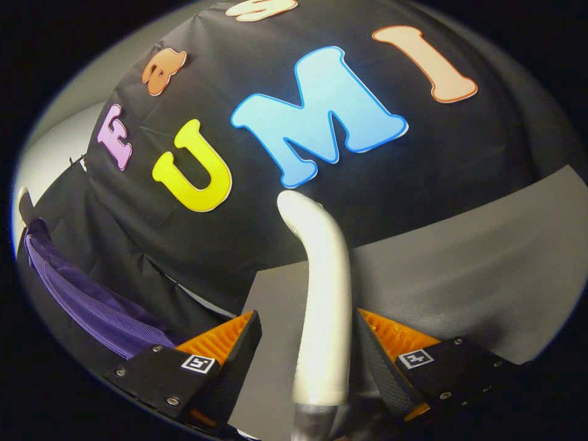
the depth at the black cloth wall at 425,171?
16.1 inches
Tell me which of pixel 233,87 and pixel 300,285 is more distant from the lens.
Pixel 233,87
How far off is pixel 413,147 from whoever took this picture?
15.2 inches
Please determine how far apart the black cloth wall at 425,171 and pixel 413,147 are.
3.1 inches
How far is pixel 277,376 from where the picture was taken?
5.6 inches
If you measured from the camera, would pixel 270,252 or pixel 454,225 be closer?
Pixel 454,225
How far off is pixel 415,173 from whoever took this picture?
16.6 inches
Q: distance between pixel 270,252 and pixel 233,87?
24.3 inches
